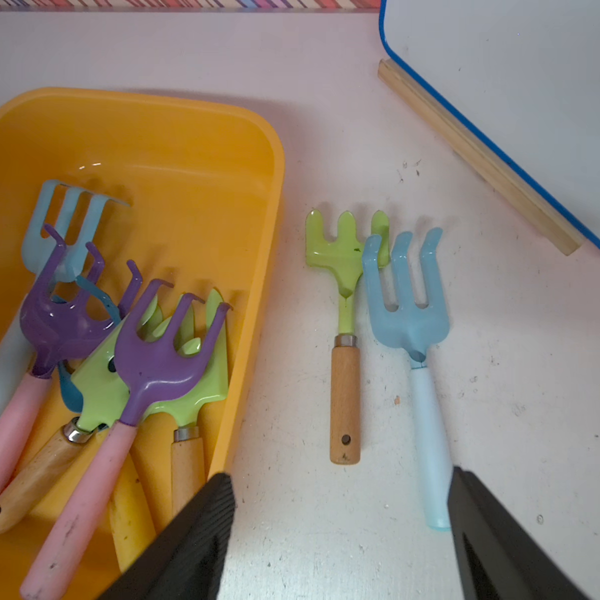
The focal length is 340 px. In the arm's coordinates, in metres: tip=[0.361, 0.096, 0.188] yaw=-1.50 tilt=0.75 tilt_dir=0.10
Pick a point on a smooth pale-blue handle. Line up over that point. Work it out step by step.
Smooth pale-blue handle: pixel (434, 459)
Spot straight below the gripper: (355, 440)
Gap right in the picture ≈ 0.055 m
Gap up in the picture ≈ -0.012 m
Picture right, in the arm's axes = (cos(yaw), sin(yaw)) = (cos(-1.50), sin(-1.50)) = (0.071, -0.997)
Picture up, in the arm's axes = (-sin(yaw), cos(yaw)) = (0.997, 0.071)
Move = gap right × picture right + gap up × picture up = 0.055 × (0.071, -0.997) + (-0.012) × (0.997, 0.071) = (-0.008, -0.056) m
New position = tip + move = (0.361, 0.096) + (-0.008, -0.056) = (0.353, 0.040) m
Length of the move = √((-0.008)² + (-0.056)²) = 0.057 m
Lined up to begin with (within 0.02 m)? 0.057 ≥ 0.02, so no
